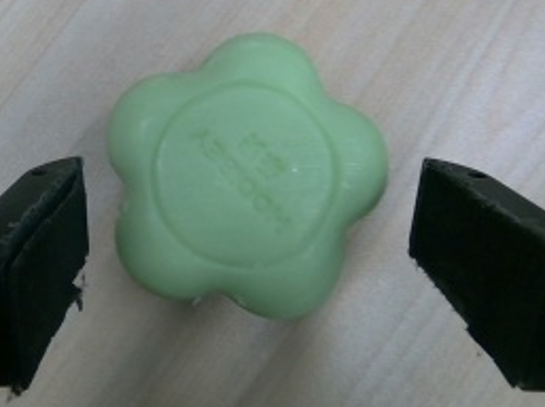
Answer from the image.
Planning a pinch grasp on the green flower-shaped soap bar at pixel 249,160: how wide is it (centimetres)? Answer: 6.0 centimetres
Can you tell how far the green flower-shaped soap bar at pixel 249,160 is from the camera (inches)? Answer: 3.8 inches
